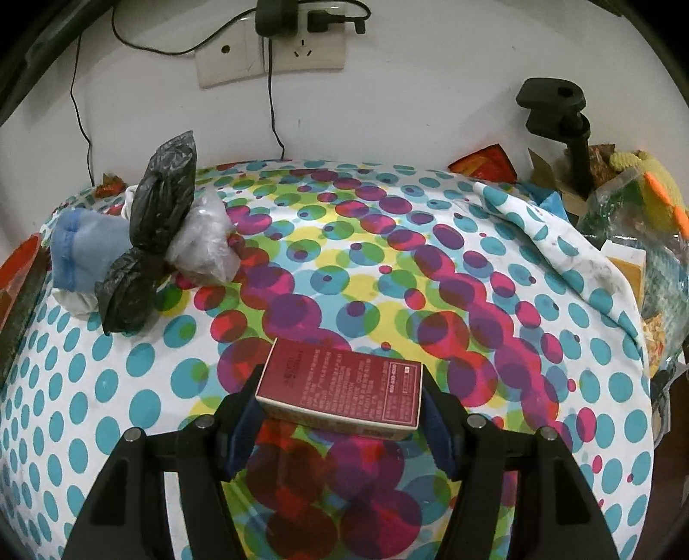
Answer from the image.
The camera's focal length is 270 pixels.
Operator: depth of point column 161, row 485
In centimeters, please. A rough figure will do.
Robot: 5
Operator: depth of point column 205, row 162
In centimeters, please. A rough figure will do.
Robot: 29
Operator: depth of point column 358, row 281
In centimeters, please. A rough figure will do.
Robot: 17
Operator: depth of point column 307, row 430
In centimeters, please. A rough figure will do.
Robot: 11
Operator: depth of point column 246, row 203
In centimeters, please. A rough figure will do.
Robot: 23
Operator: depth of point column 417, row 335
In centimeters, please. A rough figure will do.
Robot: 14
